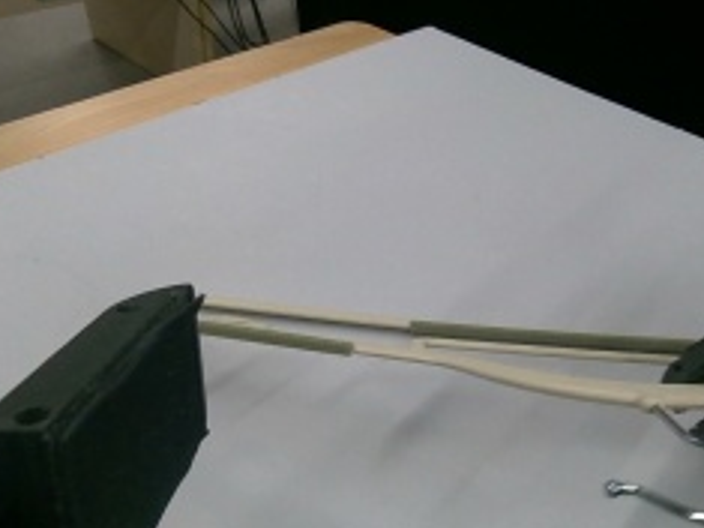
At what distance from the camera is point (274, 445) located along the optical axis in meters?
0.276

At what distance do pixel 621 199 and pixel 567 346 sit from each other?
0.178 meters

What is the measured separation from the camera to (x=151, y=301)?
3.64 inches

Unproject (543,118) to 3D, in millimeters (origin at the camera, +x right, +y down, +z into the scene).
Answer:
(155, -117, 518)

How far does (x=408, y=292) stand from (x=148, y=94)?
1.064ft

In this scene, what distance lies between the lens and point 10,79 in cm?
183.0

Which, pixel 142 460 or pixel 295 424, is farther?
pixel 295 424

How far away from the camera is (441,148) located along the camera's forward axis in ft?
1.555

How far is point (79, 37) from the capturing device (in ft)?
6.803

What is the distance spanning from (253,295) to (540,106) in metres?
0.319

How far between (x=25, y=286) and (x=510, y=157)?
322 millimetres

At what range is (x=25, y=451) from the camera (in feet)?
0.209

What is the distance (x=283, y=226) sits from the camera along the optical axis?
39.4cm

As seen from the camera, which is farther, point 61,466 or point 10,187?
point 10,187

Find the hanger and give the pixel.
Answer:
(510, 358)

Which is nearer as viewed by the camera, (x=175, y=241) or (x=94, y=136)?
(x=175, y=241)

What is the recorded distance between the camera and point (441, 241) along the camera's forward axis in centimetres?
38.9

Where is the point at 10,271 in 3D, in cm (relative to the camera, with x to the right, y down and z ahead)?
(-17.9, 0.4, 35.3)
